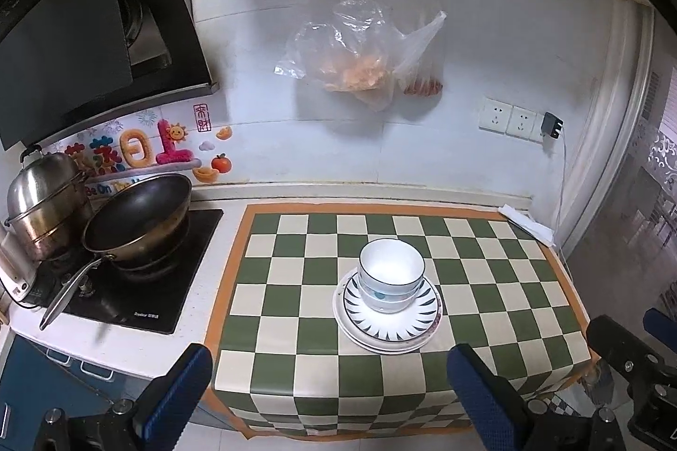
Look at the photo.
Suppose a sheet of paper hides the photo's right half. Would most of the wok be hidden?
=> No
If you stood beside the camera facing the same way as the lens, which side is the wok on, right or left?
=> Left
